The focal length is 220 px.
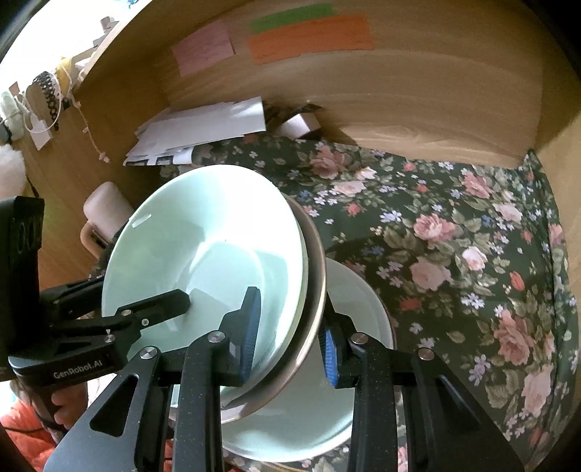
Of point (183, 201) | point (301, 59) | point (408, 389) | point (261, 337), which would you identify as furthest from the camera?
point (301, 59)

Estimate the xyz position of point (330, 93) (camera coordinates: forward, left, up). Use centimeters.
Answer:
(31.5, -7.8, 24.8)

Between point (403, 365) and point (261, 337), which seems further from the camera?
point (261, 337)

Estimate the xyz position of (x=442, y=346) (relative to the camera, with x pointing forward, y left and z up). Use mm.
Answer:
(142, -136, -91)

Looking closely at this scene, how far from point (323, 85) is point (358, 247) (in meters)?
0.27

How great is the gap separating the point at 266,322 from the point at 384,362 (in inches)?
2.91

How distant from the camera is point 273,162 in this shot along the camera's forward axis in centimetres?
33.5

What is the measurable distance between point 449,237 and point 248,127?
303 mm

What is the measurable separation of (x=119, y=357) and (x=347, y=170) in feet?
1.24

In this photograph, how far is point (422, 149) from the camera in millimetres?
318

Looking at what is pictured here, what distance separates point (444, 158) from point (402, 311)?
0.995ft

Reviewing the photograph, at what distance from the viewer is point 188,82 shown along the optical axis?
0.37m

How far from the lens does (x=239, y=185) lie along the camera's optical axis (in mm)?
139

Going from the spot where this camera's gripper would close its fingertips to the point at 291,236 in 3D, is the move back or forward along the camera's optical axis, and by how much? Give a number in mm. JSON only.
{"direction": "back", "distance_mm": 24}

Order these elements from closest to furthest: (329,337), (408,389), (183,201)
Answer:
1. (408,389)
2. (329,337)
3. (183,201)

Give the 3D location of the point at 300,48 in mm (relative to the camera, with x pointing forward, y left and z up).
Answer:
(262, -26, 309)

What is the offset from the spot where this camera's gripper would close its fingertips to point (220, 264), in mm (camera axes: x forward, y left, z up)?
(29, 48, 19)

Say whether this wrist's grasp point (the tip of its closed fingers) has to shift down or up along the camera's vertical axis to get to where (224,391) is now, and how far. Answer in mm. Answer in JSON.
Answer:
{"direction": "down", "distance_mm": 26}

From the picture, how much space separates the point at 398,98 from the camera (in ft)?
0.90

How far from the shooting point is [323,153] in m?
0.33

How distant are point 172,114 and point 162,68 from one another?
0.14 m

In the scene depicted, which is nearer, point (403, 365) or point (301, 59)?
point (403, 365)

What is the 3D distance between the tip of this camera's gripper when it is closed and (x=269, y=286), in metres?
0.01

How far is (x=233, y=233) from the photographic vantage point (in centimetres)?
16.0

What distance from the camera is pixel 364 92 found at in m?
0.29

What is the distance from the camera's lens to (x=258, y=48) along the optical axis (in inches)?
10.99

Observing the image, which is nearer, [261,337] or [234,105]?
[261,337]
